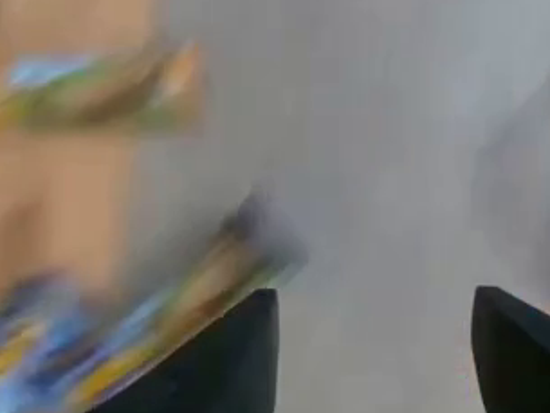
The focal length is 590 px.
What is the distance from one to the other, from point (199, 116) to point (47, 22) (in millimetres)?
88

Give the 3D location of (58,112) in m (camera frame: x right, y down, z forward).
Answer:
(-0.099, -0.043, 0.277)

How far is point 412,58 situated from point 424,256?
108 mm

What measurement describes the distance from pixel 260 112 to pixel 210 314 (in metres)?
0.105

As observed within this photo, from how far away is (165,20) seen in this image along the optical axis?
12.00 inches

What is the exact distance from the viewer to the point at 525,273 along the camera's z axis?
0.294 metres

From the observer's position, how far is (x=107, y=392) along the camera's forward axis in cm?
25.2

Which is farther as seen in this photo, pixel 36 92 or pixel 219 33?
pixel 219 33

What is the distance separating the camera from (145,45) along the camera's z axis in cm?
30.1

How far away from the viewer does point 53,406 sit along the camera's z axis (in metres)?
0.251

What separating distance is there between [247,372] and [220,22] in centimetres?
25.7

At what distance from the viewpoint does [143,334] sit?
0.844 ft

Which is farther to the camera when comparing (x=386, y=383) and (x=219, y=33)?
(x=219, y=33)

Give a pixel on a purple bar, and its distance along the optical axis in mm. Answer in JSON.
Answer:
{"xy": [123, 327], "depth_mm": 259}

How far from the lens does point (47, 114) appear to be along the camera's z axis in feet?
0.910

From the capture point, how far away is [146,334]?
0.257 meters

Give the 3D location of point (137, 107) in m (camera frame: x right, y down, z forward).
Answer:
(-0.064, -0.047, 0.282)
